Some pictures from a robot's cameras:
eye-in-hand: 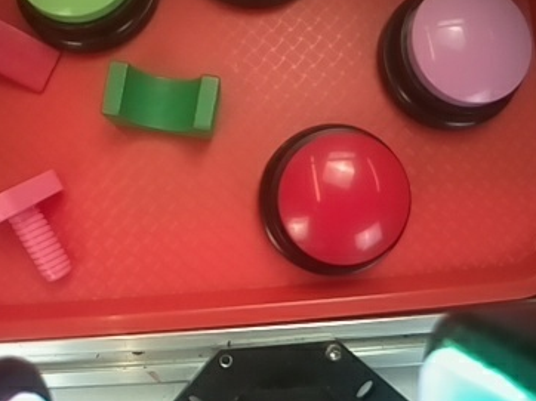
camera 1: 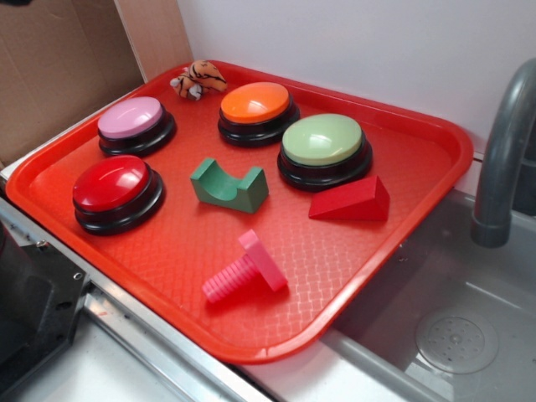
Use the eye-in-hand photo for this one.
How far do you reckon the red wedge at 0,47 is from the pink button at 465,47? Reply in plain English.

The distance separating the red wedge at 0,47 and the pink button at 465,47 is roughly 260 mm.

